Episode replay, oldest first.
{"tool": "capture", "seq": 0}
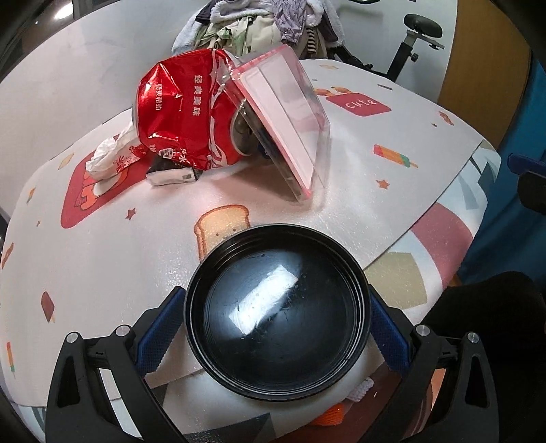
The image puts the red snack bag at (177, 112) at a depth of 12.9 centimeters.
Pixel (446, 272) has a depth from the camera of 12.3 centimeters.
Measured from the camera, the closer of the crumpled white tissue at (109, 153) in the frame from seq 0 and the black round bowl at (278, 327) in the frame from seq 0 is the black round bowl.
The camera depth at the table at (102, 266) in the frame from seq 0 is 12.7 centimeters.
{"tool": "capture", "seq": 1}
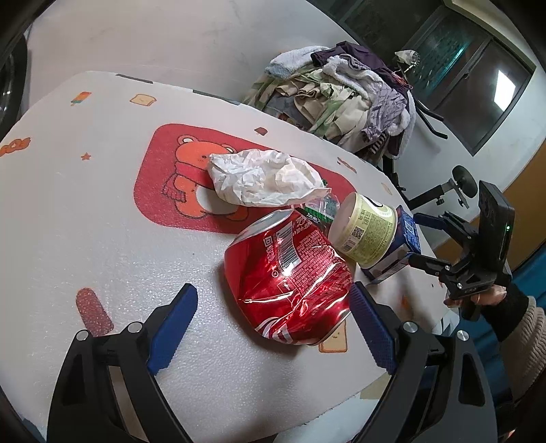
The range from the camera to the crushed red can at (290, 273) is 15.1 centimeters.
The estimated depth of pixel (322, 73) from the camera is 69.8 centimeters.
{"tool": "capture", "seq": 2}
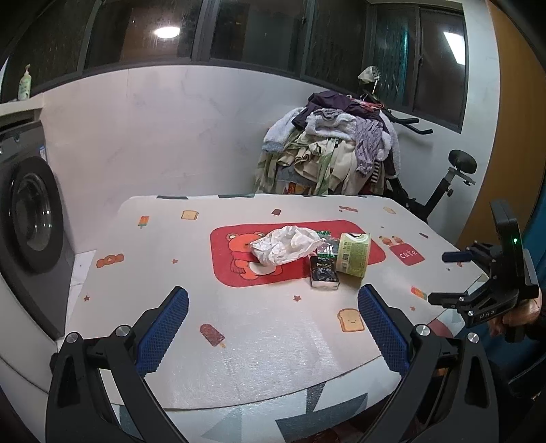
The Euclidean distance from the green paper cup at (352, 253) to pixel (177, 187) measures 105.0 centimeters.
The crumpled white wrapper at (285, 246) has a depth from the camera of 35.1 centimeters.
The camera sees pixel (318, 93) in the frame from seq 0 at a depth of 28.4 centimeters.
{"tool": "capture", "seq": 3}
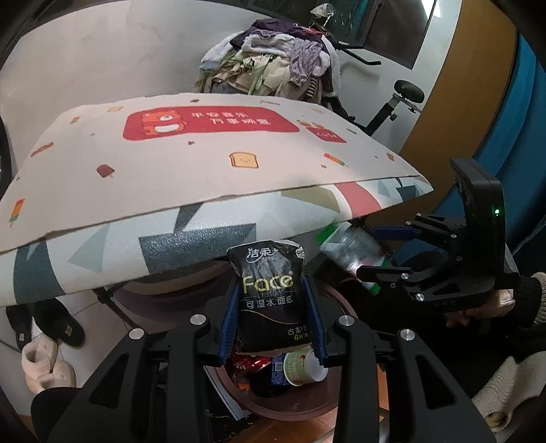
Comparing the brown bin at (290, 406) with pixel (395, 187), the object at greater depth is pixel (395, 187).
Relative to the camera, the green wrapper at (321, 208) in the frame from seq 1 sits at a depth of 27.8 centimeters.
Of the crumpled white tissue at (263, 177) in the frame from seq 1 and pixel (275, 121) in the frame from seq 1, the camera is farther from pixel (275, 121) in the frame from seq 1.
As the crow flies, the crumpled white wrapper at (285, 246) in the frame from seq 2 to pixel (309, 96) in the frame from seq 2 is 126.1 centimeters.
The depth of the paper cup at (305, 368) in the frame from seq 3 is 31.7 centimeters.
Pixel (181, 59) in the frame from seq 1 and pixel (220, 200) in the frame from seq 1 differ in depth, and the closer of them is pixel (220, 200) in the frame from seq 1.
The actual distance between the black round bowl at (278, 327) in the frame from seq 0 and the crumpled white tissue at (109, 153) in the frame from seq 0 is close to 20.3 centimeters.
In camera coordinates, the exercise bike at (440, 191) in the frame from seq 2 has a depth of 95.3 centimeters.
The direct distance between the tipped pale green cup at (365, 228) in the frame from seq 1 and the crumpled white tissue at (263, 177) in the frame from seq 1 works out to 11.6 centimeters.
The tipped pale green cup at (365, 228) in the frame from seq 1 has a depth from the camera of 20.3 centimeters.
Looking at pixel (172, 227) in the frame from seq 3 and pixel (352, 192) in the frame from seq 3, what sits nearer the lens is pixel (172, 227) in the frame from seq 3.
